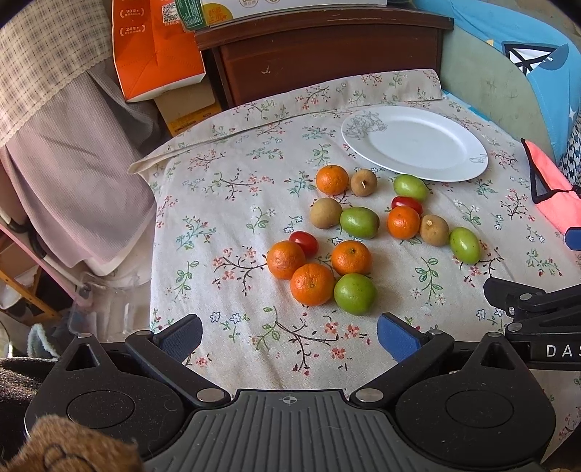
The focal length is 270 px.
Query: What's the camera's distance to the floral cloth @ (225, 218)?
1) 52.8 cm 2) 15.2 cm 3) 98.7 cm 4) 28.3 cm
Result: 4
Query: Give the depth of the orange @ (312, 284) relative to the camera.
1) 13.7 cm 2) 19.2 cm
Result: 2
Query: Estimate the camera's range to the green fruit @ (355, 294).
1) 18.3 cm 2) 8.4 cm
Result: 1
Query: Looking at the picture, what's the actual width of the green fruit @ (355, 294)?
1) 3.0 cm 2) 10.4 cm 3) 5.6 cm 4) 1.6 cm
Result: 1
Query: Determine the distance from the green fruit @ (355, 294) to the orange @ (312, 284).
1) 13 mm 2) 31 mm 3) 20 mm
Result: 2
